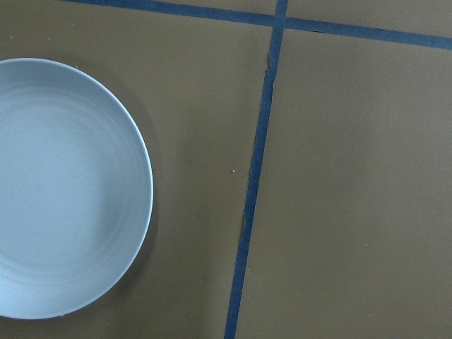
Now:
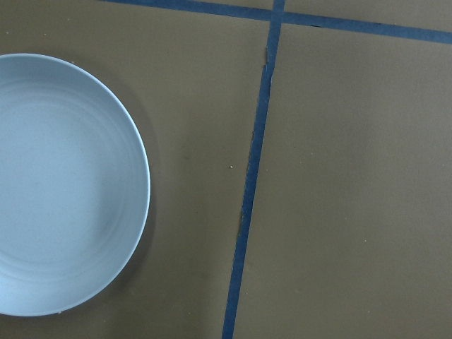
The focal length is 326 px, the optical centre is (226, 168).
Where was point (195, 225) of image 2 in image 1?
[197, 229]
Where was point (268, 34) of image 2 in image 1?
[270, 39]
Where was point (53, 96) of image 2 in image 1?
[56, 100]
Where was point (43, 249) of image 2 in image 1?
[46, 252]
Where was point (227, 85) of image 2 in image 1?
[229, 89]
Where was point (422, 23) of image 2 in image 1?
[423, 29]
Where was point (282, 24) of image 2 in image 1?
[285, 29]
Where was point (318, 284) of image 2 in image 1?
[320, 288]
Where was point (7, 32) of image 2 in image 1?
[11, 37]
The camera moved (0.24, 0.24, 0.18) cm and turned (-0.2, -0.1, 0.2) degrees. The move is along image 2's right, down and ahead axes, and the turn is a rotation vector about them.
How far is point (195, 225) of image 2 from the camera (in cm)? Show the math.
Match in image 1: (197, 229)
Lens distortion: small
Corrected for the turn = (197, 229) rotated by (0.2, 0.1, -0.2) degrees = (198, 228)
Parallax in x = 198 − 195 = 3 px, too small to triangulate
Depth by eye ≈ 30.0 cm
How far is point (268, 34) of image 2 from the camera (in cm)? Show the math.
Match in image 1: (270, 39)
Lens distortion: small
Corrected for the turn = (270, 39) rotated by (0.2, 0.1, -0.2) degrees = (270, 37)
Parallax in y = 37 − 34 = 3 px, too small to triangulate
Depth by eye ≈ 29.2 cm
